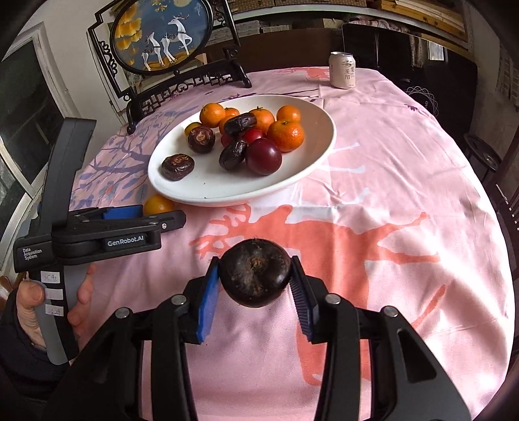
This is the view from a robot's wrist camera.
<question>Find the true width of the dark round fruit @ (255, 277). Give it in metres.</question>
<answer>I'd estimate 0.041 metres.</answer>
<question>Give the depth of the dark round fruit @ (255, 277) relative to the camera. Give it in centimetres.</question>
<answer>About 10.3 centimetres.</answer>
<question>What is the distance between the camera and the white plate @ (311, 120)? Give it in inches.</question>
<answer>The white plate @ (311, 120) sits about 10.1 inches away.</answer>
